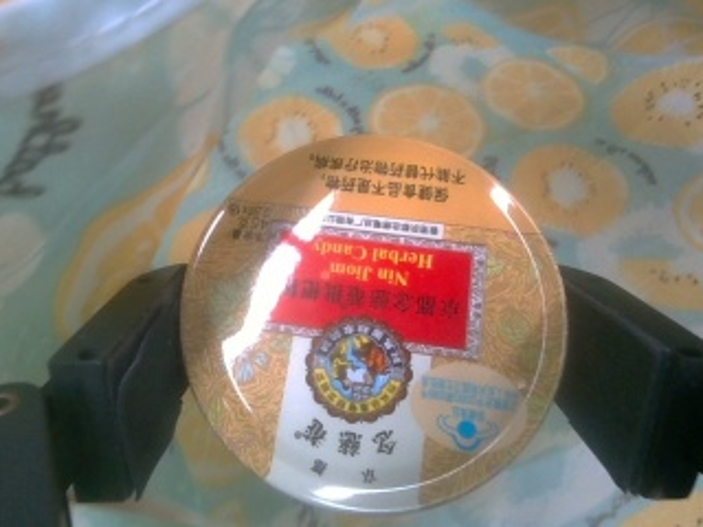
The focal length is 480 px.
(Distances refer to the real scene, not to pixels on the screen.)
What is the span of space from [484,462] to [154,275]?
0.210ft

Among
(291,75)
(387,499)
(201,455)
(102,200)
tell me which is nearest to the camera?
(387,499)

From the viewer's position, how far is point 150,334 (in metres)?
0.07

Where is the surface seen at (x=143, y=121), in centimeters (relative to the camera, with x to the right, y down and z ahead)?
(-9.6, -6.5, 21.3)

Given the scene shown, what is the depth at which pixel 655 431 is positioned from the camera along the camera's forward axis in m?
0.07

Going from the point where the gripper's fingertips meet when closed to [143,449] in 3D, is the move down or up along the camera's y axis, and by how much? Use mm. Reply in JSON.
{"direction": "down", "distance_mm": 20}

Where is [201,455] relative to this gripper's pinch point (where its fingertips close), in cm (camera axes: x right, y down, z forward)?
(-4.6, 5.0, 2.5)

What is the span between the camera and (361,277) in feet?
0.26

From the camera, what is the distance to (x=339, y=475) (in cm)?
7.1

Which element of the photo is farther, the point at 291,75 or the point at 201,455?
the point at 291,75

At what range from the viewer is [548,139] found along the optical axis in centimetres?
20.8

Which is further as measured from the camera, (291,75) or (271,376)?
(291,75)

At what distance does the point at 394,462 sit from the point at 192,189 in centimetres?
15.5

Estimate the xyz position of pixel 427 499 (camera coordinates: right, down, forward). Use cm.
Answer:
(1.1, 3.4, 7.0)

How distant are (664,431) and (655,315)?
0.02 m

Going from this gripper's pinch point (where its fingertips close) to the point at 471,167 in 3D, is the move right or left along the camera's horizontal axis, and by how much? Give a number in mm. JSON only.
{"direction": "right", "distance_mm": 19}

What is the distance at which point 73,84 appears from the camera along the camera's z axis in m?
0.22

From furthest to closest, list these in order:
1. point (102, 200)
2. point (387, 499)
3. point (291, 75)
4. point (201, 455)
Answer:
point (291, 75) → point (102, 200) → point (201, 455) → point (387, 499)

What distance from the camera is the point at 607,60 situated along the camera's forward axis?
0.23 meters

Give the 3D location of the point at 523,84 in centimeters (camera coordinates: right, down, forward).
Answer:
(7.9, -8.2, 22.4)

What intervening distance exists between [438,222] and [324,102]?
0.16m

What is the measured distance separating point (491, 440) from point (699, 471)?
2.9 cm

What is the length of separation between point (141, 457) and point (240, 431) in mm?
15

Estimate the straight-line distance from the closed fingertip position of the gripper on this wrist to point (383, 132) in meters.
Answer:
0.12

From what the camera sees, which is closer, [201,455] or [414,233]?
[414,233]

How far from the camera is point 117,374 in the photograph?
0.06 metres

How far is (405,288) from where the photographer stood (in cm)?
7.7
